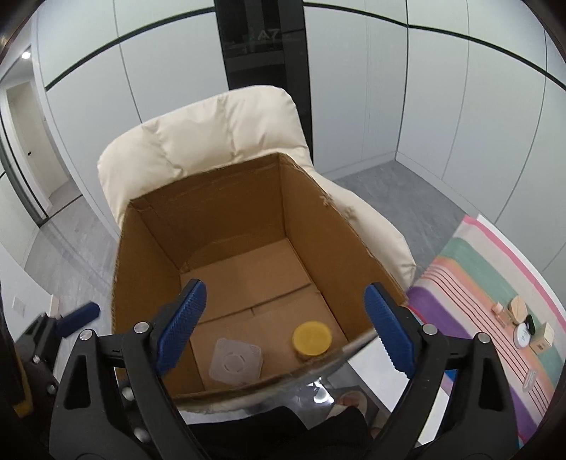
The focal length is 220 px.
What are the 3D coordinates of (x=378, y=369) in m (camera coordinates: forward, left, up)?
(0.253, -0.143, -0.221)

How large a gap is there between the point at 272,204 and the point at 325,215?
0.170 meters

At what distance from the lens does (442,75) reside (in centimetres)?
77.6

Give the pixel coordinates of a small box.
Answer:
(543, 340)

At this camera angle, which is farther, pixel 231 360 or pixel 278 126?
pixel 278 126

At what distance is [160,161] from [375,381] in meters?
0.598

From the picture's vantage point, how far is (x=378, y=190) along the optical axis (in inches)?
49.05

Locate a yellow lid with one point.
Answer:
(312, 338)

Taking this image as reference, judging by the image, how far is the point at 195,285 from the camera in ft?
0.339

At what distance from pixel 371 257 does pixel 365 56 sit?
1177 millimetres

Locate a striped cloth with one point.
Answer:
(488,283)

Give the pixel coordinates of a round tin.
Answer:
[524,336]

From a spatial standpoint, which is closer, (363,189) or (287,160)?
(287,160)

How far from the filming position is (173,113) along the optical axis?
426 mm

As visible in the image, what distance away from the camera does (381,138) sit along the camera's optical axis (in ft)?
4.223

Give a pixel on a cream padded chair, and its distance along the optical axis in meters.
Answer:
(212, 138), 0.471 meters

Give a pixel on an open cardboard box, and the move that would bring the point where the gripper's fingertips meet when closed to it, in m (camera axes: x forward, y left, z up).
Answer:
[149,248], offset (0.194, 0.233, -0.006)

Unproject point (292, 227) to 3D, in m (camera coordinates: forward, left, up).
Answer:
(0.436, -0.016, -0.008)

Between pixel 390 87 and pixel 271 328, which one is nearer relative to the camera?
pixel 271 328

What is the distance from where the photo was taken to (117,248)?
0.735 ft

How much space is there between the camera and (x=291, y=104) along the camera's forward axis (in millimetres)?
486

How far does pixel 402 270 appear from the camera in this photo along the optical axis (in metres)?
0.326

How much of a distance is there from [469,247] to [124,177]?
0.800 metres
